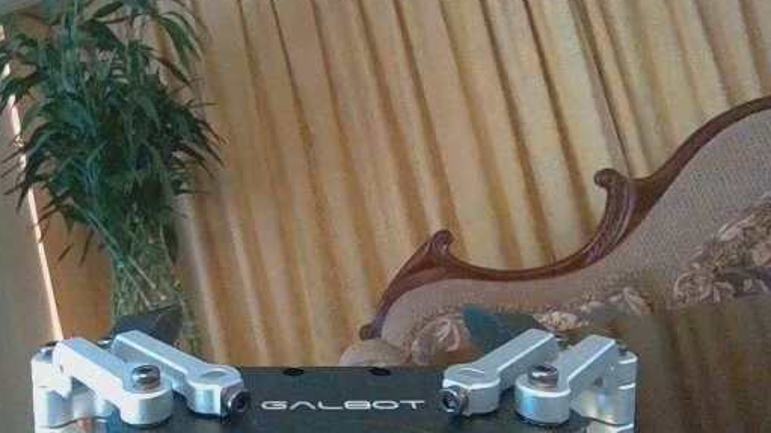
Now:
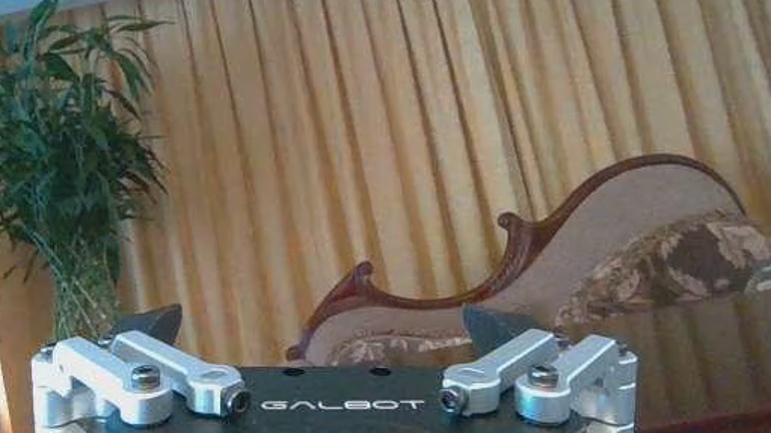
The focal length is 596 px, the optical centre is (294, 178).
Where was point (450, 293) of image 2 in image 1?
[539, 263]
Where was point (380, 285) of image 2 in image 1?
[461, 256]
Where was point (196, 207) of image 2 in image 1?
[255, 179]
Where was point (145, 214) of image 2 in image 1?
[202, 188]
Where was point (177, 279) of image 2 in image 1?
[238, 257]
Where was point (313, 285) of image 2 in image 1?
[384, 258]
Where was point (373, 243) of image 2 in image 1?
[448, 210]
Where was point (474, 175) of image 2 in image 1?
[560, 130]
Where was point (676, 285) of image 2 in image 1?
out of view
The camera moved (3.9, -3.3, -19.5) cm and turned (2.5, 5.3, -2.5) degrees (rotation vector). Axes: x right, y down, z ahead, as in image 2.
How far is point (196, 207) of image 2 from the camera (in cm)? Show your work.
In image 1: (255, 179)
Lens distortion: small
Corrected for the turn = (255, 179) rotated by (-2.5, -5.3, 2.5) degrees = (199, 202)
Shift in y = 202 - 207 = -5 px, too small to triangulate
Depth by eye ≈ 282.2 cm
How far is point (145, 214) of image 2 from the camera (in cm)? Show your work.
In image 1: (202, 188)
Lens distortion: small
Corrected for the turn = (202, 188) rotated by (-2.5, -5.3, 2.5) degrees = (143, 209)
Shift in y = 209 - 214 = -5 px, too small to triangulate
Depth by eye ≈ 283.6 cm
